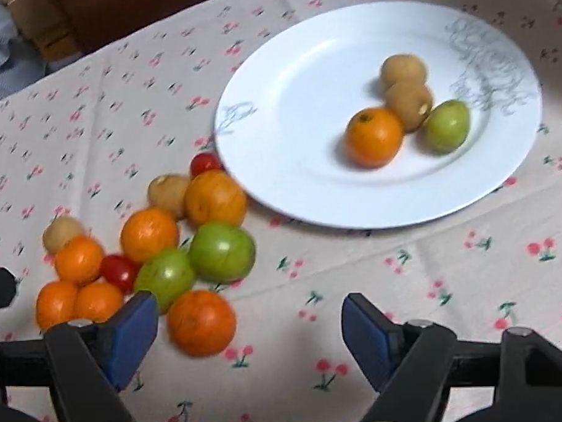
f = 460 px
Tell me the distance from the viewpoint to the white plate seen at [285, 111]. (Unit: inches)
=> about 11.6in
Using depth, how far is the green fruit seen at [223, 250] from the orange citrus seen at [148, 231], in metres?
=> about 0.047m
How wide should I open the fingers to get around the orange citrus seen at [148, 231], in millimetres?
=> about 33mm
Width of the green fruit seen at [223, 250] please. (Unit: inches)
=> about 1.3in
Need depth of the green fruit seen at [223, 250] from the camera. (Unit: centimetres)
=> about 21.9cm
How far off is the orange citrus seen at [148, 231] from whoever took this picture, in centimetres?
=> about 24.0cm
